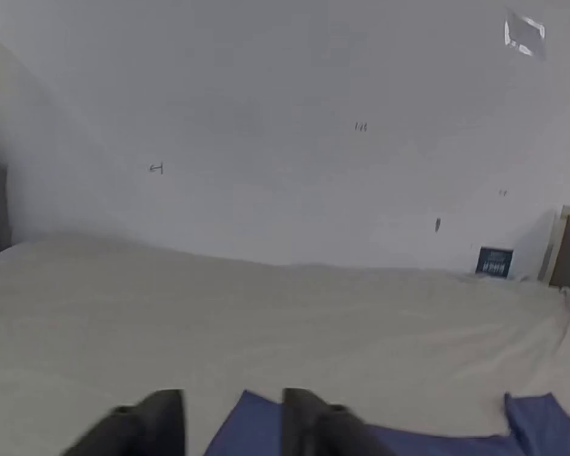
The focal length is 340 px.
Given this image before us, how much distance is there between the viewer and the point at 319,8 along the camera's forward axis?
3.156 feet

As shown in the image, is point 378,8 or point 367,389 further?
point 378,8

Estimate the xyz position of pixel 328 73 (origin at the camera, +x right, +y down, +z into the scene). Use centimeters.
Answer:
(14.9, -48.6, 102.1)

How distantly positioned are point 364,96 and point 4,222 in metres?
1.405

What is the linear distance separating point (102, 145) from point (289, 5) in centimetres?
76.7

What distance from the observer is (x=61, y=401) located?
37.0cm

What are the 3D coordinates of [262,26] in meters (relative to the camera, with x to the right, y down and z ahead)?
(-0.053, -0.634, 0.965)

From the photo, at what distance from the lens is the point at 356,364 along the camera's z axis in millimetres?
592

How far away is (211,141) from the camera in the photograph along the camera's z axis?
1.046 m

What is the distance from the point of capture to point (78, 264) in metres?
0.825

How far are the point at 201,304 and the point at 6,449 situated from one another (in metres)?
0.510

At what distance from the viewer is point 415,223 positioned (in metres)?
1.165

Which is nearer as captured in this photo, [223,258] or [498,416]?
[498,416]

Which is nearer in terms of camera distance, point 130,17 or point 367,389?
point 367,389

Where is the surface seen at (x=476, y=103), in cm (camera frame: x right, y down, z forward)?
(69.6, -44.4, 107.8)

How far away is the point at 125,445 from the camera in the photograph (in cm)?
6.6

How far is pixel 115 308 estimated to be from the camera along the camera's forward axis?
0.649 metres

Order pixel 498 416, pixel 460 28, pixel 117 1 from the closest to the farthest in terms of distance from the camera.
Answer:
pixel 498 416 → pixel 117 1 → pixel 460 28

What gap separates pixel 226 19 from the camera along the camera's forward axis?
949 millimetres

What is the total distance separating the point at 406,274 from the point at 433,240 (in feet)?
0.608

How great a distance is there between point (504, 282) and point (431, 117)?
0.651 m

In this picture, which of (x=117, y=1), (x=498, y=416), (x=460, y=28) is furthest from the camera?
(x=460, y=28)

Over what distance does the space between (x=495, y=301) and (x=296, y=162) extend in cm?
76.7
